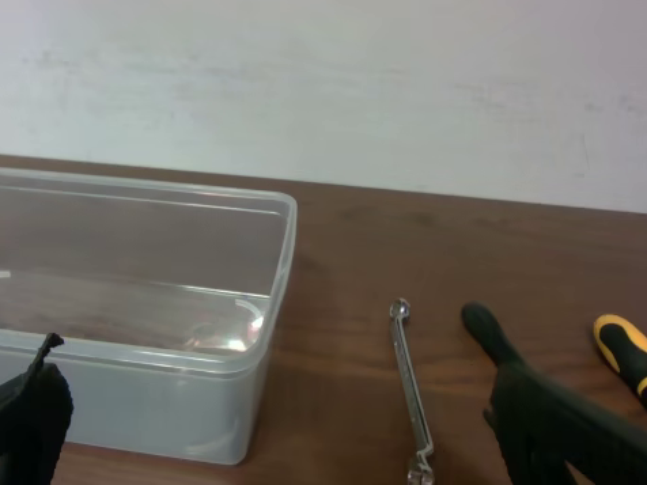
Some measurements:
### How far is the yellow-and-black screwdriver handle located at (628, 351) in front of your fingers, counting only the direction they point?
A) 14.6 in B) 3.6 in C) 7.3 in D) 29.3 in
C)

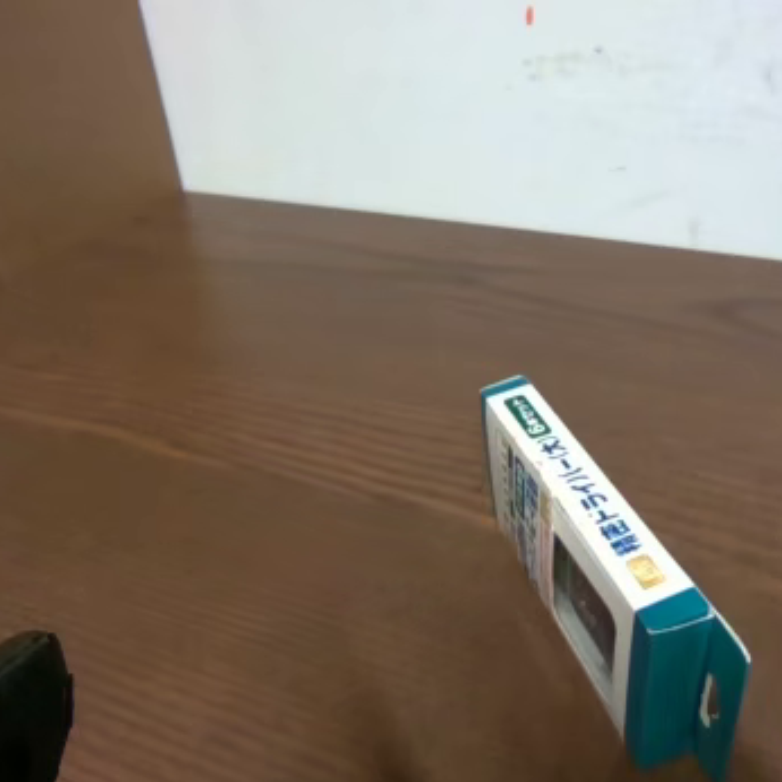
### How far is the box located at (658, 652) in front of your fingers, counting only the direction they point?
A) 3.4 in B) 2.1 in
A)

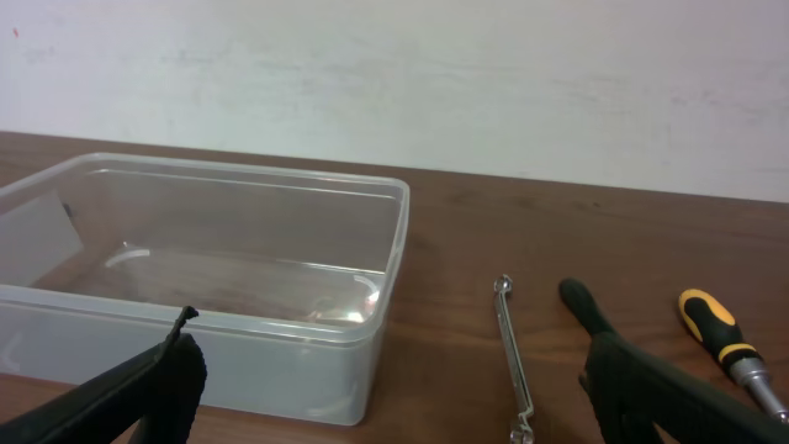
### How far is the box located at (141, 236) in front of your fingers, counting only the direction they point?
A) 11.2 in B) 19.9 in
A)

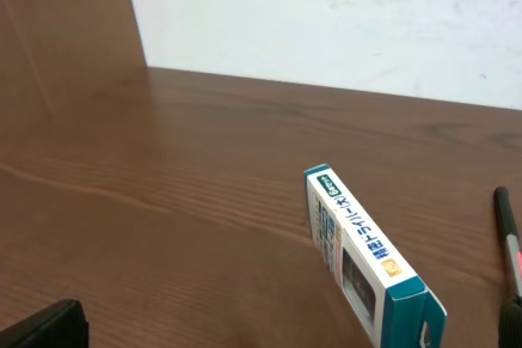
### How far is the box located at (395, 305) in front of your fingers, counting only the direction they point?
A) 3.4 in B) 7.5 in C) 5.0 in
A)

